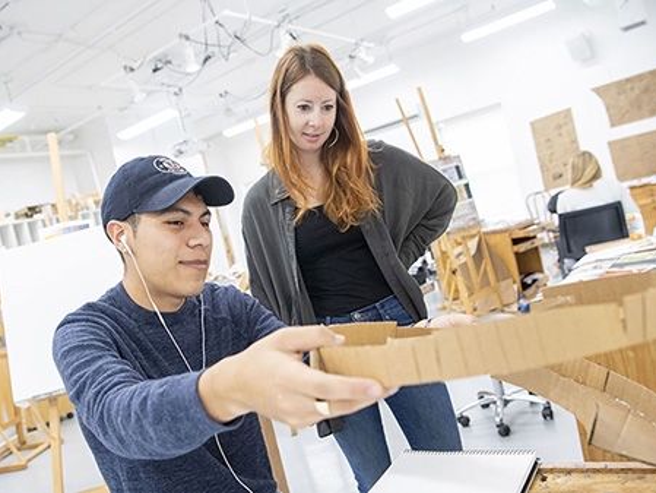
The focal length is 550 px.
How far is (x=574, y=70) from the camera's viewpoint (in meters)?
7.89

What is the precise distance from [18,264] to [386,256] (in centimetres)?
135

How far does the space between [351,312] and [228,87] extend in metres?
8.05

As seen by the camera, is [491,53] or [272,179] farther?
[491,53]

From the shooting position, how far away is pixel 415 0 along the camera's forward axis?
17.4 ft

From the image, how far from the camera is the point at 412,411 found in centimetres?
140

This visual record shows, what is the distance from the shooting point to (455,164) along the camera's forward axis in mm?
5298

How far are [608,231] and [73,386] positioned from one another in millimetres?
4365

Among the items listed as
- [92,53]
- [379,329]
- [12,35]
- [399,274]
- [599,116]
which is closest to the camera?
[379,329]

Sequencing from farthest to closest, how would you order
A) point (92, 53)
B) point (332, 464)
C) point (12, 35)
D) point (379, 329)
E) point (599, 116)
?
point (599, 116) > point (92, 53) > point (12, 35) > point (332, 464) > point (379, 329)

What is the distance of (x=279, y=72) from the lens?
56.9 inches

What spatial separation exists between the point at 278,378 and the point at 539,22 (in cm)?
874

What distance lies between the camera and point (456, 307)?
569 cm

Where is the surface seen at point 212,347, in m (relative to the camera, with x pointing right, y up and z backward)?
(-0.23, -0.20, -1.10)

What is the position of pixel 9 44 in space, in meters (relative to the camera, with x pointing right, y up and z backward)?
(-3.25, 2.06, -5.41)

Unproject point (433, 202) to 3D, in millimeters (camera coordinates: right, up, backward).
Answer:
(311, 130, -1651)

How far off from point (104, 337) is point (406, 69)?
901 centimetres

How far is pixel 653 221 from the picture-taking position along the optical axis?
5367 millimetres

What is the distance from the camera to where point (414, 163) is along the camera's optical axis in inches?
63.6

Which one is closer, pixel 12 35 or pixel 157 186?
pixel 157 186

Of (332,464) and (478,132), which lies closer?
(332,464)

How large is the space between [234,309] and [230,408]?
0.68m

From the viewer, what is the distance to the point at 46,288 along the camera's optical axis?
1.91m
